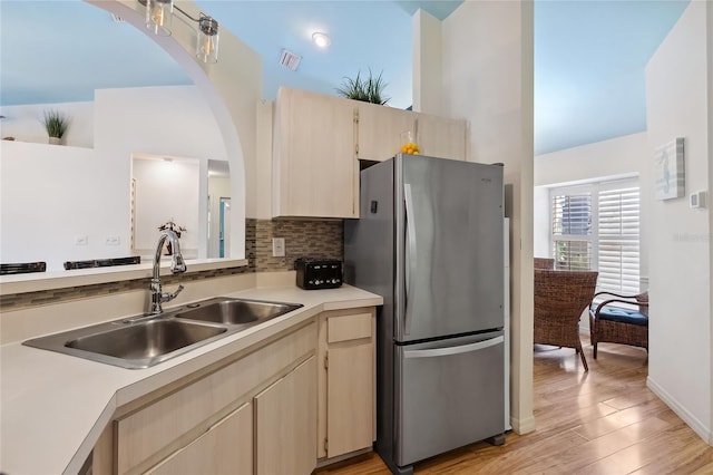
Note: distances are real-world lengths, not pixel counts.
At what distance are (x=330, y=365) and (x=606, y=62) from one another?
11.5 feet

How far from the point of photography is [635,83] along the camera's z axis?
319 cm

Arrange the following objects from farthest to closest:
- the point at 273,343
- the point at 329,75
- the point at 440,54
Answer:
the point at 329,75 → the point at 440,54 → the point at 273,343

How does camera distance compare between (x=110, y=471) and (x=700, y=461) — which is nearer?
(x=110, y=471)

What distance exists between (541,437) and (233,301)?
6.74 ft

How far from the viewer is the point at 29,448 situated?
0.53m

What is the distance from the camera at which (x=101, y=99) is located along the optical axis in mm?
3703

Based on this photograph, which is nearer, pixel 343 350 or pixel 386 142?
pixel 343 350

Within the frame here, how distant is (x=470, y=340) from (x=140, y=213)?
4424 mm

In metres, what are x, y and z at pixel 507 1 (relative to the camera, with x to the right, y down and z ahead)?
(1.02, -1.60, 2.20)

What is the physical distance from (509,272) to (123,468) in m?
2.11

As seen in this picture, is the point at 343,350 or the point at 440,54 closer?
the point at 343,350

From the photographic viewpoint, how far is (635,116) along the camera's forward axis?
11.9ft

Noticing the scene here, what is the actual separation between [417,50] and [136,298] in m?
2.73

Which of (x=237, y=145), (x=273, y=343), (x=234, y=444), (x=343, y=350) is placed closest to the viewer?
(x=234, y=444)

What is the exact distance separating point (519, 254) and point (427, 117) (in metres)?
1.16

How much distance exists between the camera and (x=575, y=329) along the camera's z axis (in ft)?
10.4

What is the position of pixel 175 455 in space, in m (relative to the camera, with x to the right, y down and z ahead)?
(-0.50, 0.61, 0.90)

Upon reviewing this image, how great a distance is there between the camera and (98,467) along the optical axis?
0.72 m

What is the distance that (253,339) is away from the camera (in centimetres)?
116

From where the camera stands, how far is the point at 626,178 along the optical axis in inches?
164

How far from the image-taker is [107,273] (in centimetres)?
130

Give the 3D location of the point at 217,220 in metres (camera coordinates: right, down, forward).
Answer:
(-2.58, -0.32, 6.04)
